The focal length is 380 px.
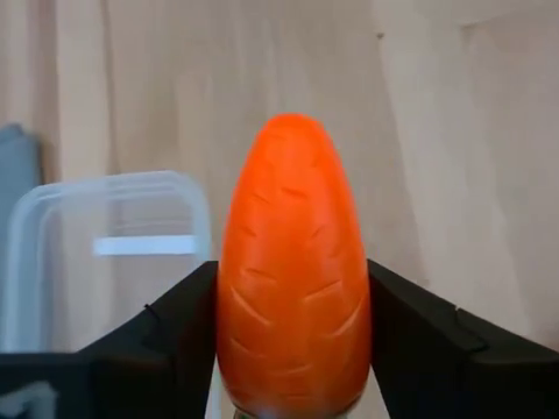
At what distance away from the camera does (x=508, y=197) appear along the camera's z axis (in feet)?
0.696

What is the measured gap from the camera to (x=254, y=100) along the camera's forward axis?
24.2 cm

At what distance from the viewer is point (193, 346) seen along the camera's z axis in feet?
0.234

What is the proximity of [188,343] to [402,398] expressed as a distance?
46 mm

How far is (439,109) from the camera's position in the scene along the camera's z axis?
0.223 meters

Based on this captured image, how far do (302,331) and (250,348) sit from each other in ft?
0.036

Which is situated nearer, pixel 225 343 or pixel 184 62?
pixel 225 343

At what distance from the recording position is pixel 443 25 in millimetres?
229

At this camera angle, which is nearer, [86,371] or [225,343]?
[86,371]

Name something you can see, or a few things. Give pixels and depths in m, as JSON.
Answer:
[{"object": "toy carrot", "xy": [291, 262], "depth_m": 0.076}]

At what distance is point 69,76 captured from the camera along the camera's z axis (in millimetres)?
266

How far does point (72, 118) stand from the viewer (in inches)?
10.26

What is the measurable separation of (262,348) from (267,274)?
0.048 ft

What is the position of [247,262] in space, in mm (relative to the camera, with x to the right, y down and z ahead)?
(-7, 11, 78)

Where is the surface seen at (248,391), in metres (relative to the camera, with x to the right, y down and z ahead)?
(-0.006, 0.037, 0.075)

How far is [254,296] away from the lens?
7.6cm

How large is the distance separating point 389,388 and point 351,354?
17 millimetres

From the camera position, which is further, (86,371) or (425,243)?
(425,243)
